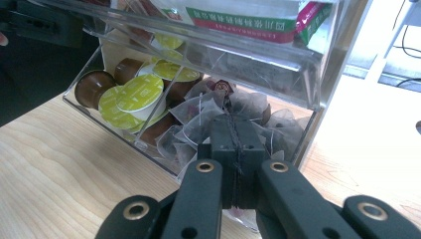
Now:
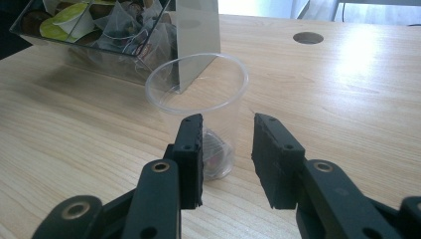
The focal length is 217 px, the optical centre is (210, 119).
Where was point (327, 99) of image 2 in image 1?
out of view
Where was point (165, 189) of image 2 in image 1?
on the gripper
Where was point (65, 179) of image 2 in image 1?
out of view
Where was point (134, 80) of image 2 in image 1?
hidden
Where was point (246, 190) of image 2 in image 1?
out of view
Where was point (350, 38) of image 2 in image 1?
out of view
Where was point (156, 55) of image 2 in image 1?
hidden
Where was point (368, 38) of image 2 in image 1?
out of view
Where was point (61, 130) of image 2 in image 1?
out of view
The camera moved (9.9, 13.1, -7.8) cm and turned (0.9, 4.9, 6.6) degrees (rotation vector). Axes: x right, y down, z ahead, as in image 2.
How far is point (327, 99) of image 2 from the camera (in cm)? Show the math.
Same point in image 1: out of view, so can't triangulate
Depth ≈ 25.8 cm
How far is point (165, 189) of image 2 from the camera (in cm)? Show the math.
Same point in image 1: it moves with the camera, so can't triangulate
Depth ≈ 6.0 cm
